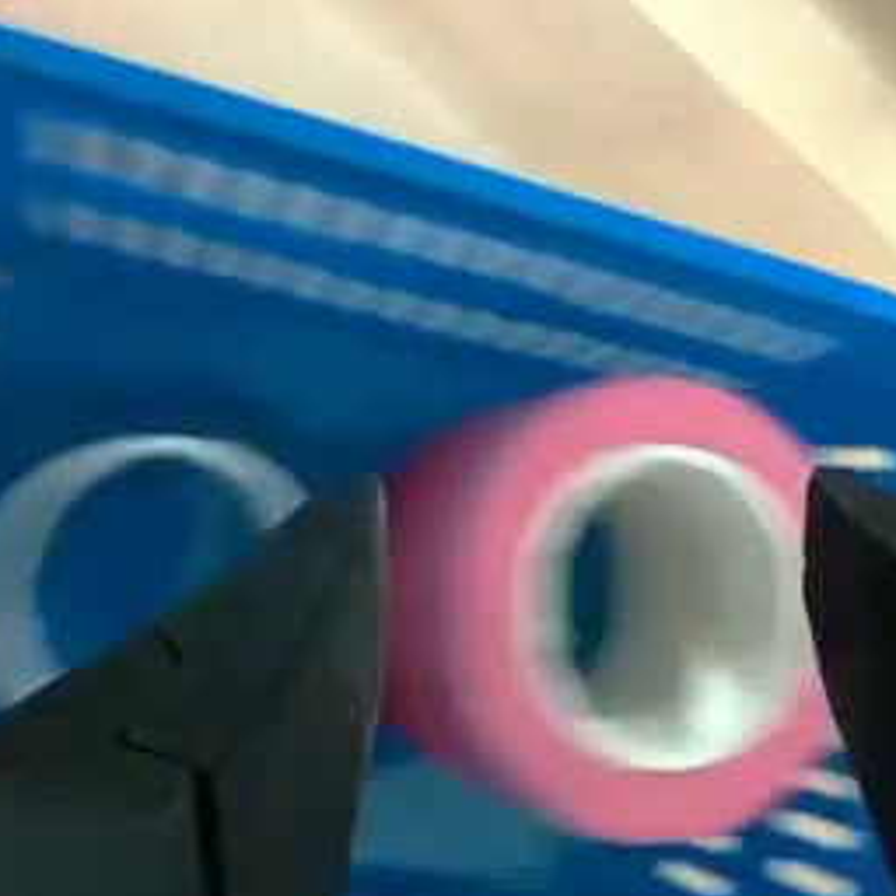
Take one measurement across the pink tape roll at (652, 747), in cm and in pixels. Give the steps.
True size ≈ 6.1 cm
Edge pixels: (585, 385), (618, 839)
Apparent size = √((618 - 585)² + (839 - 385)²) = 455 px
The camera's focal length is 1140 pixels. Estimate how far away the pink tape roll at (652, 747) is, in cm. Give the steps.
Depth = focal length × true size / apparent size = 1140 × 6.1 / 455 = 15.3 cm
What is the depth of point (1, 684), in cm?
16.9
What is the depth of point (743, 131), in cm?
23.4
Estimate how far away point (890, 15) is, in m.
0.252
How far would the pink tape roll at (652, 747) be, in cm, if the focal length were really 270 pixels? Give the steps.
Depth = focal length × true size / apparent size = 270 × 6.1 / 455 = 3.6 cm
